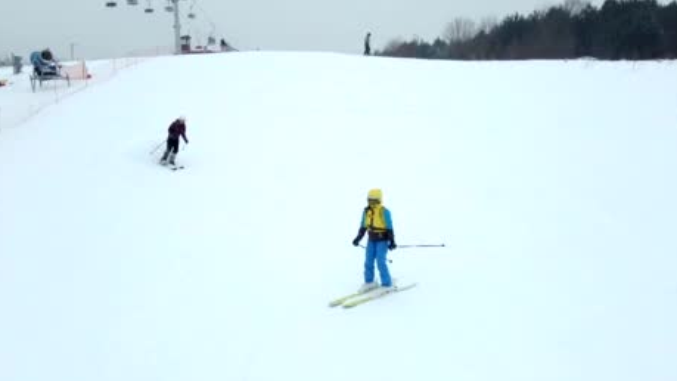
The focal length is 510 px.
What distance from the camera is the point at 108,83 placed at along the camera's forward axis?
77.3ft

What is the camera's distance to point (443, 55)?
75749mm

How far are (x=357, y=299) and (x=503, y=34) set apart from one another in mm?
68810

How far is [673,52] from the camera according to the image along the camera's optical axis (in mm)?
41835

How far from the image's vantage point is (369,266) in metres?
7.96

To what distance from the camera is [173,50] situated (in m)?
37.7

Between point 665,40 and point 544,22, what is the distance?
21161 mm

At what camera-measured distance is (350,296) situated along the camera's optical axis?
7.83 meters

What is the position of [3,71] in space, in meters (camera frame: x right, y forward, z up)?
(-19.92, 30.91, 7.01)

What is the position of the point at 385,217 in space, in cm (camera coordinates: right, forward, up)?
(73, 783, -43)

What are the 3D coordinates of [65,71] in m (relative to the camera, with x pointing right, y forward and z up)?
(-12.25, 23.29, 5.29)

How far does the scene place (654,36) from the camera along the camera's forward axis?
151 ft

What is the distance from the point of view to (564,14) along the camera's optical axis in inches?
2594

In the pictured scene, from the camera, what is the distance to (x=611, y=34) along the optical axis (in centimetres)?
4867
